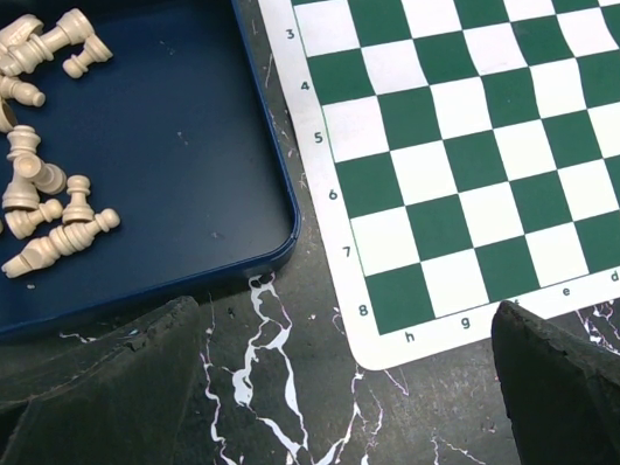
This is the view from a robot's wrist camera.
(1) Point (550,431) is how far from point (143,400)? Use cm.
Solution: 8.6 cm
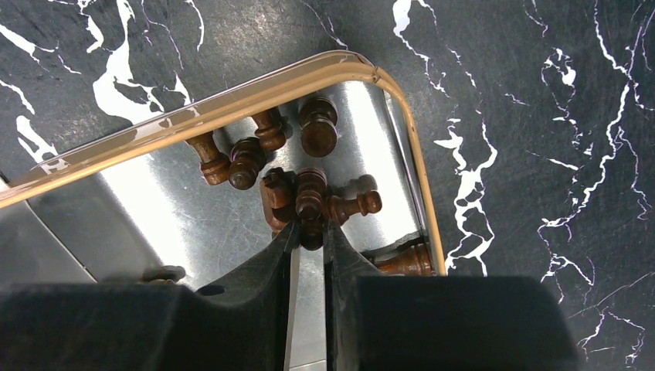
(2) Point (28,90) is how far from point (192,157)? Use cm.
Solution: 7.3 cm
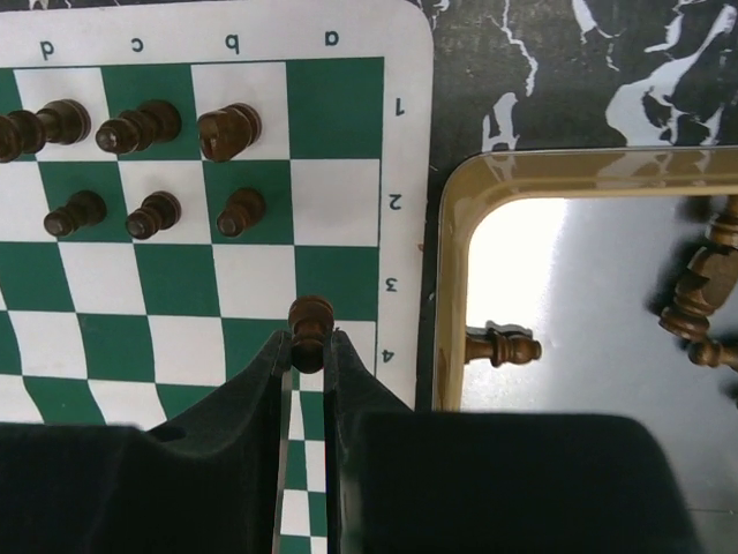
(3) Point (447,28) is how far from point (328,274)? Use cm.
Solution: 10.7 cm
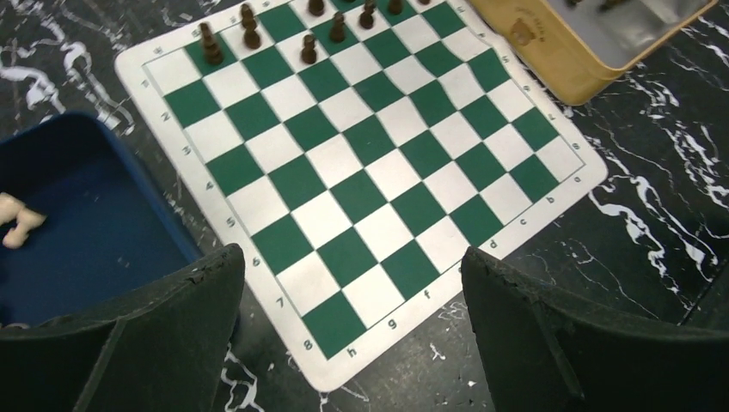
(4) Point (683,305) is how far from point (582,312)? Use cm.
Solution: 34.9 cm
